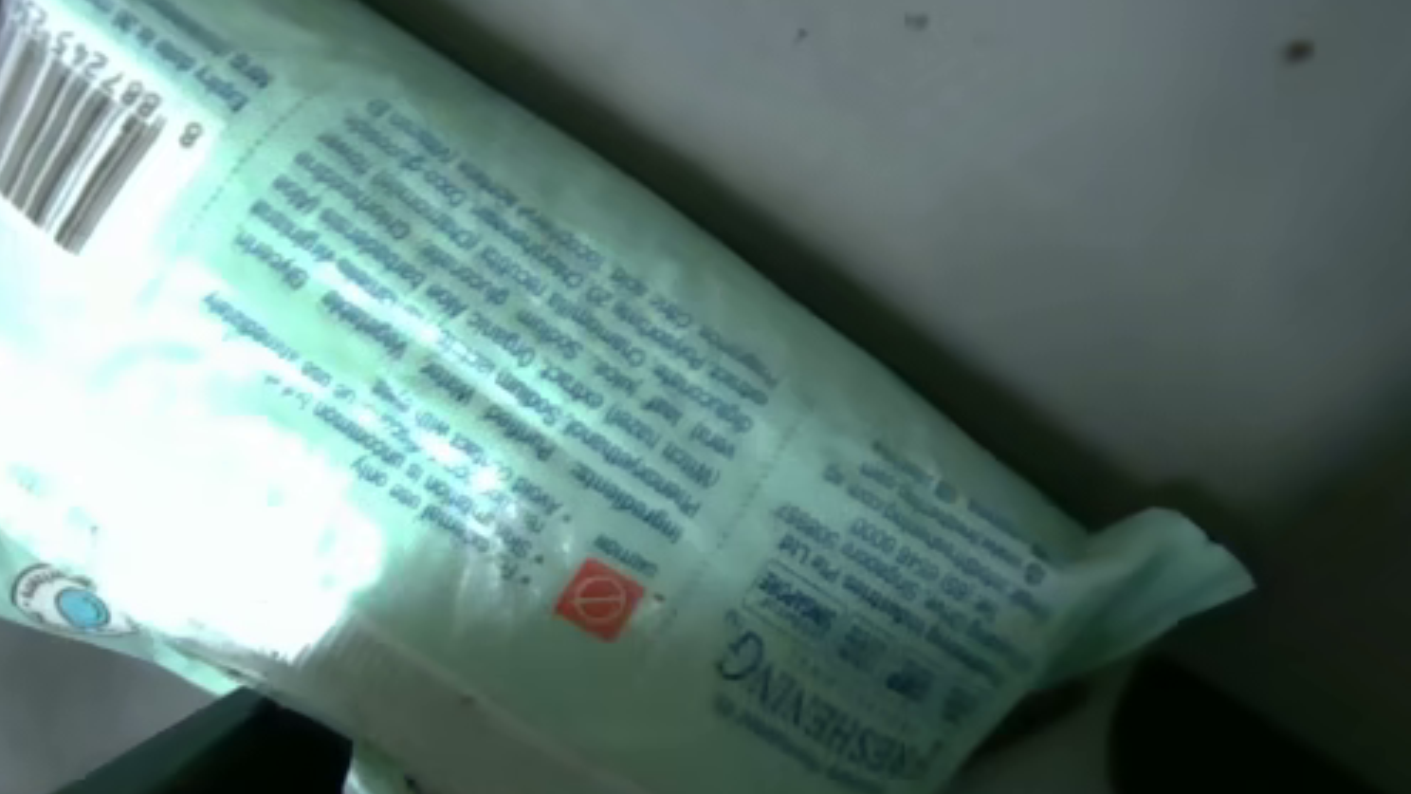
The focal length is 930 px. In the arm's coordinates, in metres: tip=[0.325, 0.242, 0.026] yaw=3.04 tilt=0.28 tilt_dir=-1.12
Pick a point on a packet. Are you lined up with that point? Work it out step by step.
Packet: at (391, 439)
Where the gripper would land: (719, 710)
Gap right in the picture ≈ -0.023 m
Gap up in the picture ≈ 0.033 m
Picture right, in the arm's axes = (cos(yaw), sin(yaw)) = (cos(3.04), sin(3.04)) = (-0.995, 0.101)
Picture up, in the arm's axes = (-sin(yaw), cos(yaw)) = (-0.101, -0.995)
Move = gap right · picture right + gap up · picture up = -0.023 · (-0.995, 0.101) + 0.033 · (-0.101, -0.995) = (0.020, -0.035) m
Goal = tip + move = (0.325, 0.242) + (0.020, -0.035) = (0.345, 0.207) m
Length of the move = √(0.020² + (-0.035)²) = 0.040 m
Lined up (within 0.02 m)? 0.040 ≥ 0.02, so no
